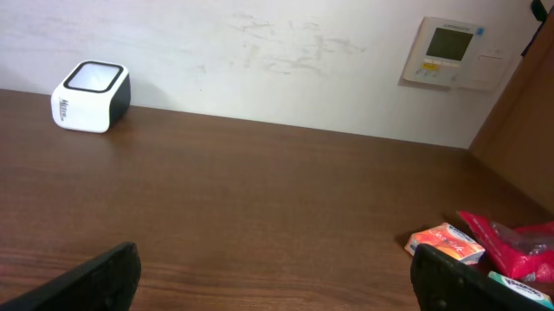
How big is the sideways gap from the hand to the small orange packet near (451, 241), and which way in inches? Answer: Right by 8.5 inches.
Tell the distance of the fingers tips to the red bag near (520, 249). Answer in inches. Answer: 15.1 inches.
With 5 inches more along my pointing direction, would I still be short of the small orange packet near (451, 241)? Answer: Yes.
